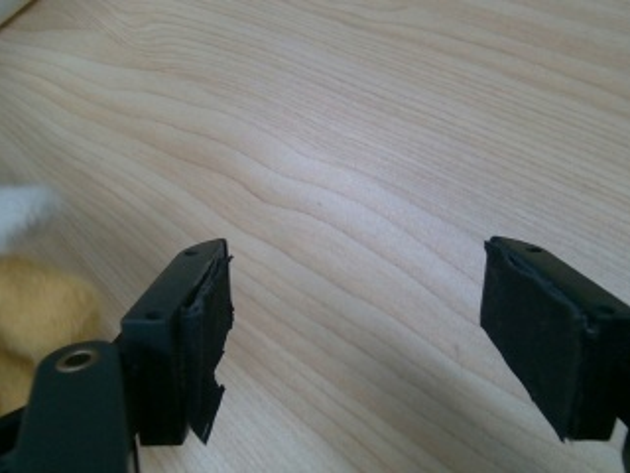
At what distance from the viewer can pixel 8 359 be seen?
125 mm

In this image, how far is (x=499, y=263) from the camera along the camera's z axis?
91 mm

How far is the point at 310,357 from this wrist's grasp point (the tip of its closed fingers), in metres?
0.051

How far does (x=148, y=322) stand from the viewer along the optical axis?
0.215 ft

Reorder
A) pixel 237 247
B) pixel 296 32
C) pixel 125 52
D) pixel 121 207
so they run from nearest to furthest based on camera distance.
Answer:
pixel 237 247, pixel 121 207, pixel 296 32, pixel 125 52

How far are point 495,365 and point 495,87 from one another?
118mm

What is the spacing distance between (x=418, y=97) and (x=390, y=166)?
3.9 centimetres

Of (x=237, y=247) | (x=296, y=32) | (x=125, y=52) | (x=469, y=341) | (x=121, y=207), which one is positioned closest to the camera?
(x=469, y=341)

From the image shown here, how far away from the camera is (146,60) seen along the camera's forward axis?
0.245 meters

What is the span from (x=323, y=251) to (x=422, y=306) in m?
0.042

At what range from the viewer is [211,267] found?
87 millimetres

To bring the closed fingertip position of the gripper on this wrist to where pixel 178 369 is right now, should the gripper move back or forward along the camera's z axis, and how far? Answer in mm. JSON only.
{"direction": "back", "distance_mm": 44}

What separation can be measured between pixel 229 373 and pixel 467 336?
83mm

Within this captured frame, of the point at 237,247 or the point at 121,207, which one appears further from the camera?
the point at 121,207

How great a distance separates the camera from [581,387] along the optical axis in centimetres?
6.7

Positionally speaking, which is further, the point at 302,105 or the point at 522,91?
the point at 302,105

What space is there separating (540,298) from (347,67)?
163 mm

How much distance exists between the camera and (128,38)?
25.9 centimetres

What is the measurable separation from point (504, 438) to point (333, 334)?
61 mm

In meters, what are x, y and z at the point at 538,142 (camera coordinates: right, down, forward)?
(0.088, -0.037, 0.167)

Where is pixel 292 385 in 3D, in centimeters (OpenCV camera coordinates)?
(-0.8, 5.0, 14.5)

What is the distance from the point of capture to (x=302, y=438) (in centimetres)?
13.7

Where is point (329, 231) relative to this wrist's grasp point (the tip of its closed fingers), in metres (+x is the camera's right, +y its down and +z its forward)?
(-0.004, -0.008, 0.056)

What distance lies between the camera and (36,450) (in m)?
0.049

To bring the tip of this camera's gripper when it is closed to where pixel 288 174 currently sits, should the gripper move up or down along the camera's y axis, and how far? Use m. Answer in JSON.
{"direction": "up", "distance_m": 0.033}

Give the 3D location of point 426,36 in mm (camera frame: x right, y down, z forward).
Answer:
(54, -97, 206)
